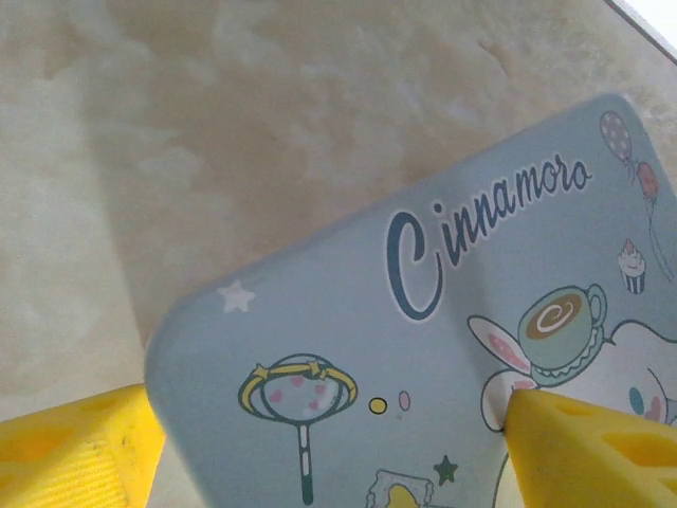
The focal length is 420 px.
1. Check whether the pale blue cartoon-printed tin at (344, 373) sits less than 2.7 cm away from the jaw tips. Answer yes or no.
yes
